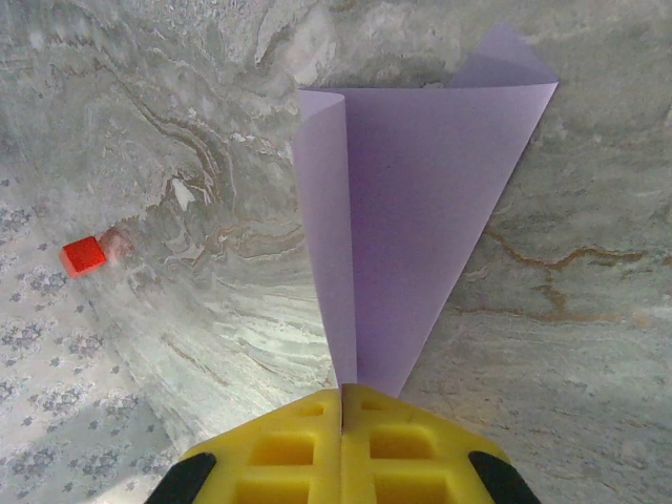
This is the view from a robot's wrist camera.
Q1. What's the sideways correction so the jaws line up with the paper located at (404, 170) in cm? Format: JSON Use signs: + is right.
A1. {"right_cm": 1.7}

Q2. gripper cam: up or down to line up with the paper? Format: JSON
A2. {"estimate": "up"}

Q3. if the hand moves 9 cm straight ahead, does it still fall short of the paper
Format: JSON
A3. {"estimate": false}

Q4. What forward distance along the tool axis separates the fingertips from the small red block in cm? Format: JSON
A4. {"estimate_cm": 30.2}

Q5. Tell me whether the small red block sits left of the fingers. Format: JSON
A5. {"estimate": true}

